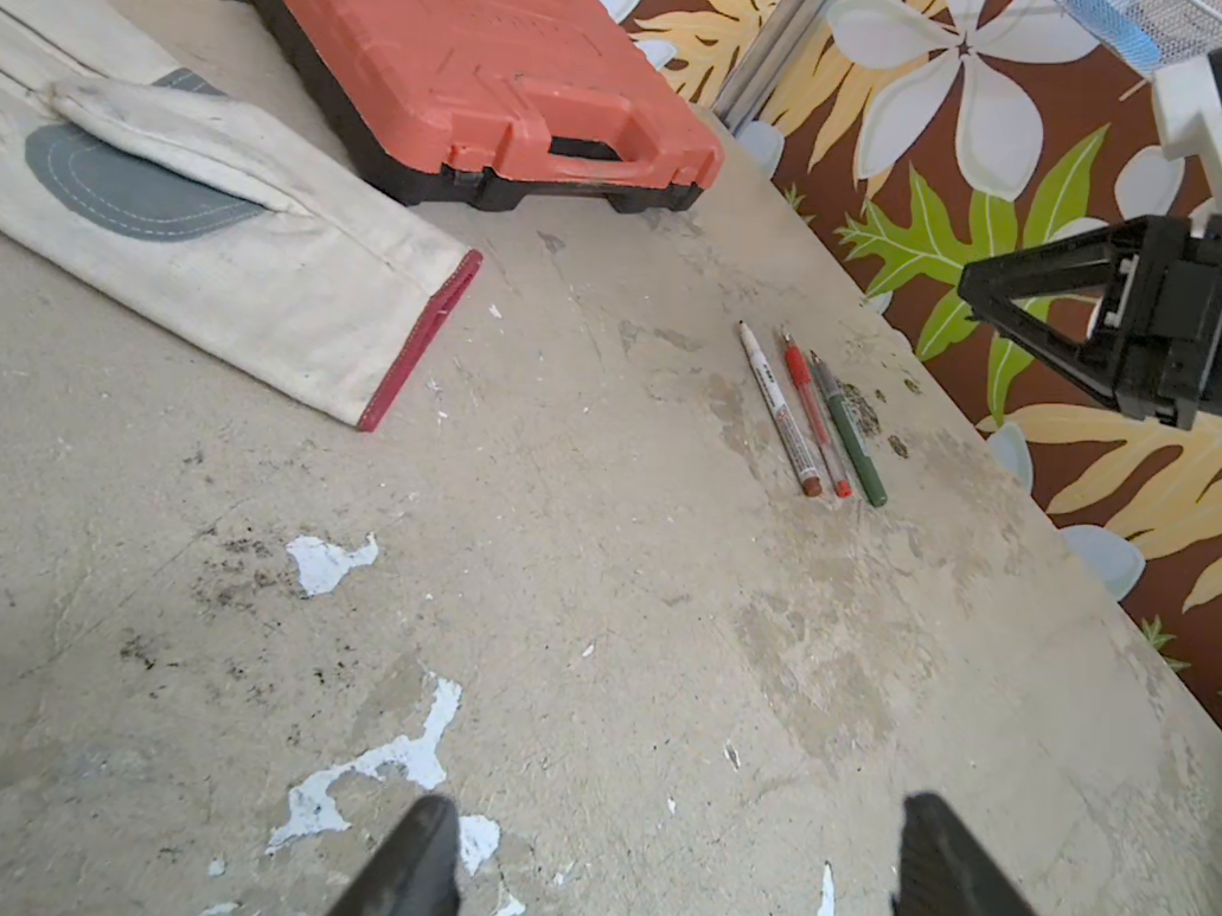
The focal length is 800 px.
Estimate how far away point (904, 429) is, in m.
0.587
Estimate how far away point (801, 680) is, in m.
0.364
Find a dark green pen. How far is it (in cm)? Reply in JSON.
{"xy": [830, 388], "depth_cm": 54.7}
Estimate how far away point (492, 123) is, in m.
0.406
